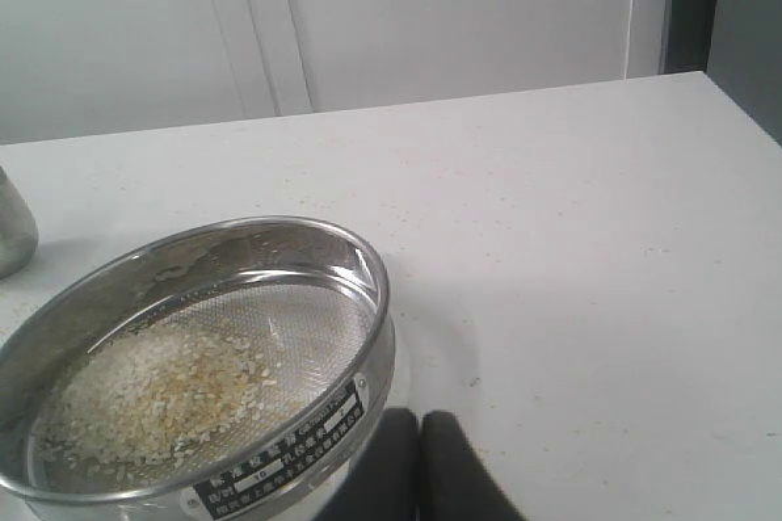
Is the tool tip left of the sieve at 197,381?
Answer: No.
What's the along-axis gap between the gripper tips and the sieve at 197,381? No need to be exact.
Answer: For the fingertips to be even with the sieve at 197,381, the arm must advance 0.21 m.
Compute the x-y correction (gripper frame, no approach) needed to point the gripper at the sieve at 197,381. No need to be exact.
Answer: Aligning the claw with the sieve at 197,381 in the tool frame takes 0.11 m left and 0.09 m down.
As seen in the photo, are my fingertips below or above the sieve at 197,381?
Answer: The fingertips appear below the sieve at 197,381 in the photo.
